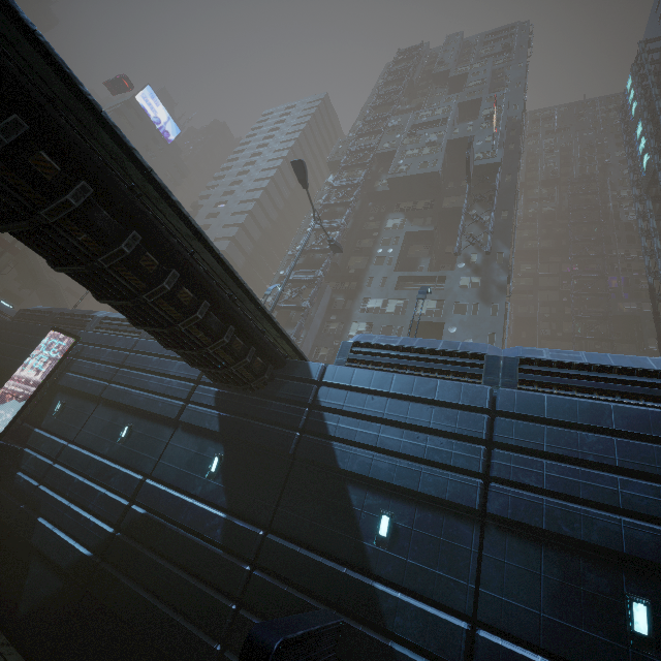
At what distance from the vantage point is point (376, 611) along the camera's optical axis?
8.21m

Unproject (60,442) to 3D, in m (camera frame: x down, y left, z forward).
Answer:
(5.44, 13.10, 16.03)

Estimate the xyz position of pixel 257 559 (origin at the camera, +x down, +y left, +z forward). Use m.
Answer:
(6.86, 2.18, 9.91)

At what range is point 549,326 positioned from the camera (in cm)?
5056

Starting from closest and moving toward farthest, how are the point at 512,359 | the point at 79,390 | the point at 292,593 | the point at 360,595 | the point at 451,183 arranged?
the point at 360,595, the point at 292,593, the point at 512,359, the point at 79,390, the point at 451,183

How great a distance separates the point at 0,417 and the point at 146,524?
14.6 metres

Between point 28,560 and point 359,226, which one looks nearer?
point 28,560

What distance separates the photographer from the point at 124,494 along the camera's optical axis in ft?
42.5

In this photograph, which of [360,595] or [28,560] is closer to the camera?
[360,595]

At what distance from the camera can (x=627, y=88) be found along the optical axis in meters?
47.2

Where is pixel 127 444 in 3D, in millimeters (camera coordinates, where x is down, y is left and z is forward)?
(5066, 9009, 14672)

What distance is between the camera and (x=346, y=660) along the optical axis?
7902 millimetres

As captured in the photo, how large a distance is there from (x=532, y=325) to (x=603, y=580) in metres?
54.5

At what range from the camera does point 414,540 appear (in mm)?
8930

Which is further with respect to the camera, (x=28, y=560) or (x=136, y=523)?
(x=28, y=560)

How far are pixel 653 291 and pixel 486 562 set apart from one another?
3986cm

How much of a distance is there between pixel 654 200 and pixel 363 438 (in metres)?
46.9

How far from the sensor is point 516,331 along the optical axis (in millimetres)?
55219

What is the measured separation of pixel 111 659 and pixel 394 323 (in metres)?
26.3

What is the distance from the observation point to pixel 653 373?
9.43 m

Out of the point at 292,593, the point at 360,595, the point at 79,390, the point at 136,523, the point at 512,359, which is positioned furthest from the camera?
the point at 79,390

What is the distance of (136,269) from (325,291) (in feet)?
86.4

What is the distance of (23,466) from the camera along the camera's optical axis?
1602 centimetres
